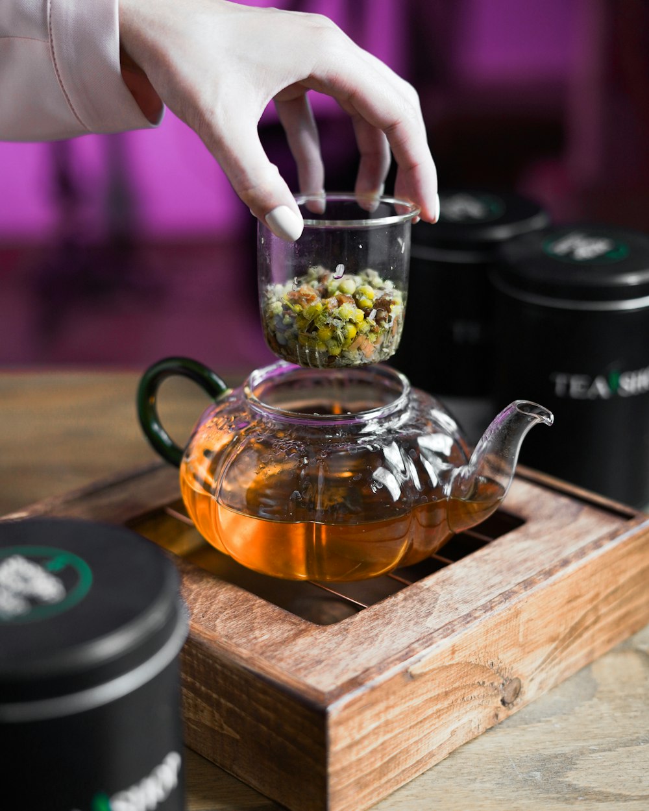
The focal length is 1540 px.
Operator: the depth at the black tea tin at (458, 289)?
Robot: 87.2 cm
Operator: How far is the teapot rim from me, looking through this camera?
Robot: 68.3 cm
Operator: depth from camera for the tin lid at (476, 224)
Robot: 87.5 cm
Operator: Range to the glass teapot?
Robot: 60.3 cm
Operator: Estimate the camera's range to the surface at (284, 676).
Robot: 54.7 cm
